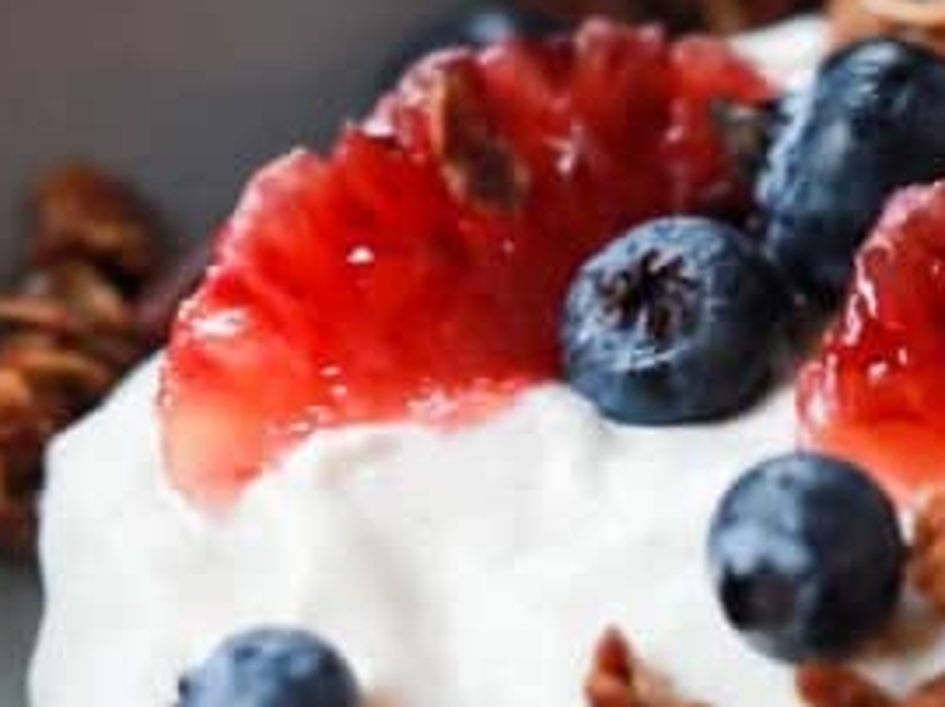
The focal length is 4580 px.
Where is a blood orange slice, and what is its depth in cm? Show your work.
Pixel: (435, 239)
Edge pixels: (162, 428), (729, 50)
Span in pixels = sqrt((729 - 162)**2 + (428 - 50)**2) = 681 px
Actual span ~ 4.4 cm
Depth = focal length * actual span / span in pixels = 4580 * 4.4 / 681 = 29.6 cm
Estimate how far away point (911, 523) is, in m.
0.274
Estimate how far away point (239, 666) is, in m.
0.268
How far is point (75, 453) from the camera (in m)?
0.299
